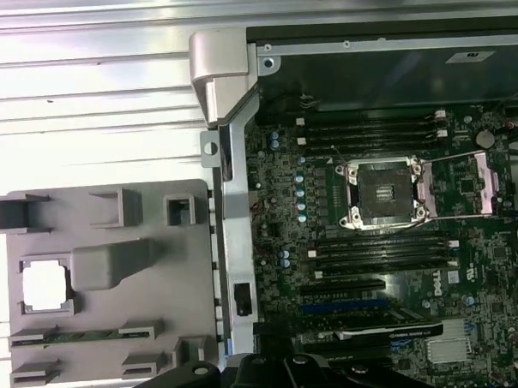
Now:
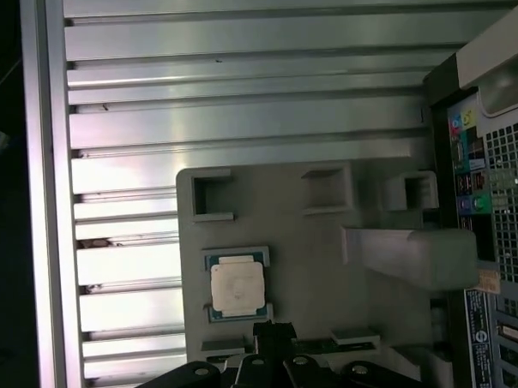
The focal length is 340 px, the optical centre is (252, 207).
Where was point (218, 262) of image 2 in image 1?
[29, 266]
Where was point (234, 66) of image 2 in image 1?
[59, 106]
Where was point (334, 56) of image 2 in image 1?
[142, 97]
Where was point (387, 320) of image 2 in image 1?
[175, 316]
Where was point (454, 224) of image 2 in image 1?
hidden
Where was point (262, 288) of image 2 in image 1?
[64, 287]
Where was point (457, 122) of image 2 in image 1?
hidden
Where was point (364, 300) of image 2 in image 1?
[156, 298]
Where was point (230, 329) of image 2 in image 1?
[44, 319]
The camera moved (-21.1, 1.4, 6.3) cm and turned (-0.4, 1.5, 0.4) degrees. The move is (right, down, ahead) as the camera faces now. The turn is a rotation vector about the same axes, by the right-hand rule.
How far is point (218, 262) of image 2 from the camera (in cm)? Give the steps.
Same point in image 1: (29, 266)
Lens distortion: small
Corrected for the turn = (29, 266) rotated by (0.4, -1.5, -0.4) degrees = (17, 266)
Parallax in x = 17 − 218 = -201 px
Pixels from centre = 17 − 252 = -235 px
Depth = (focal length × move right − pixels from centre × move ahead) ÷ parallax = (340 × (-21.1) − (-235) × 6.3) ÷ (-201) = (-7174 − (-1480.5)) ÷ (-201) = -5693.5 ÷ (-201) = 28.3 cm
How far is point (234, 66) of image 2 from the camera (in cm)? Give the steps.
Same point in image 1: (59, 106)
Lens distortion: small
Corrected for the turn = (59, 106) rotated by (0.4, -1.5, -0.4) degrees = (46, 103)
Parallax in x = 46 − 234 = -188 px
Pixels from centre = 46 − 252 = -206 px
Depth = (focal length × move right − pixels from centre × move ahead) ÷ parallax = (340 × (-21.1) − (-206) × 6.3) ÷ (-188) = (-7174 − (-1297.8)) ÷ (-188) = -5876.2 ÷ (-188) = 31.3 cm
